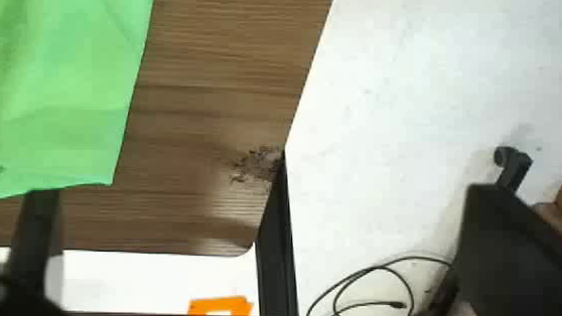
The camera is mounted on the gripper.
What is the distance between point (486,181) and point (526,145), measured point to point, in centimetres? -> It's about 10.1 cm.
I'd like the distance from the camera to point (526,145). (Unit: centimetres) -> It's about 152.0 cm away.
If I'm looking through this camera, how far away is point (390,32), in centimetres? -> Point (390,32) sits about 129.4 cm away.
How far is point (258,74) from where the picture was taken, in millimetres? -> Somewhere near 535 mm.
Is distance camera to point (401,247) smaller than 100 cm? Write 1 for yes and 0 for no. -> 0
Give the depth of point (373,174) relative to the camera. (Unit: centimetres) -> Estimated at 148.1 cm.
